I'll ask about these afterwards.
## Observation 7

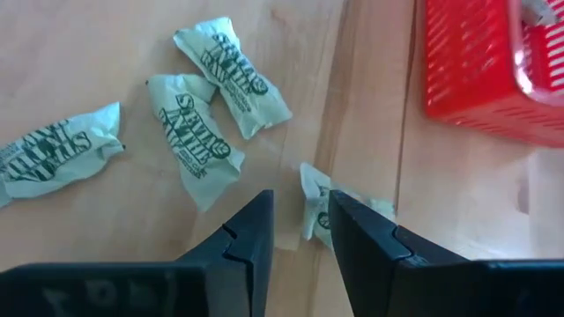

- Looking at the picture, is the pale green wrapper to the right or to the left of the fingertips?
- Left.
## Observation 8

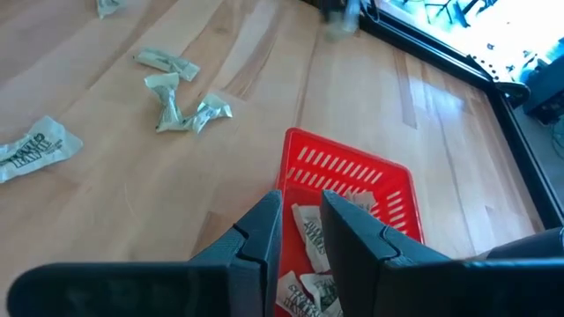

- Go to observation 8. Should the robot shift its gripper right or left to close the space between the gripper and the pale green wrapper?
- Left.
